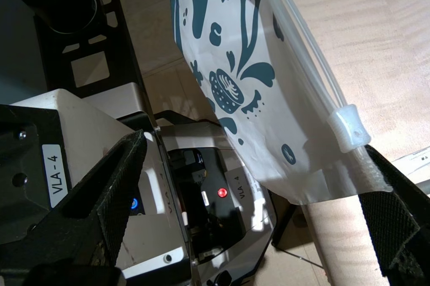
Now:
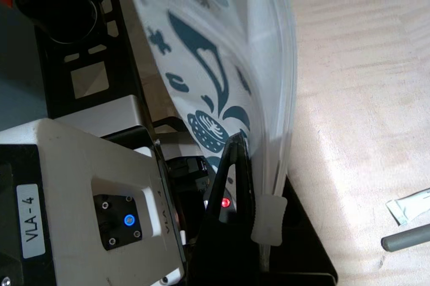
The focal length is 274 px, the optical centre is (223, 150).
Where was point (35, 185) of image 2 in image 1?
[58, 146]
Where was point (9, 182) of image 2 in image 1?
[35, 141]
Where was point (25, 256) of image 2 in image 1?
[52, 206]
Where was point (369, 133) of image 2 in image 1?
[360, 104]
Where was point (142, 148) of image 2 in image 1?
[144, 132]
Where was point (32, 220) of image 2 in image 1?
[57, 175]
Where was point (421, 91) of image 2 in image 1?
[406, 65]
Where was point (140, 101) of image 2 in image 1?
[141, 89]
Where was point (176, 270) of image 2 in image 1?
[180, 249]
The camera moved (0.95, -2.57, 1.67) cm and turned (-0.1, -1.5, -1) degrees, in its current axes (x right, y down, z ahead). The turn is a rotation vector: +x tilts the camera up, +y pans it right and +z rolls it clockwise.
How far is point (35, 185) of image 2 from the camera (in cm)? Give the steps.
Match in image 1: (58, 146)
Lens distortion: small
Without the rotation = (58, 146) rotated by (0.1, 1.5, 1) degrees = (68, 143)
Parallax in y = 143 - 185 = -42 px
Pixels from centre = 143 - 150 = -7 px
Depth = (focal length · move down - pixels from centre · move ahead) / parallax = (274 · (-2.57) - (-7) · 1.67) / (-42) = (-704.18 - (-11.69)) / (-42) = -692.49 / (-42) = 16.5 cm
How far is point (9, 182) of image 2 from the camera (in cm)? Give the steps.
Match in image 1: (35, 141)
Lens distortion: small
Without the rotation = (35, 141) rotated by (0.1, 1.5, 1) degrees = (46, 138)
Parallax in y = 138 - 182 = -44 px
Pixels from centre = 138 - 150 = -12 px
Depth = (focal length · move down - pixels from centre · move ahead) / parallax = (274 · (-2.57) - (-12) · 1.67) / (-44) = (-704.18 - (-20.04)) / (-44) = -684.14 / (-44) = 15.5 cm
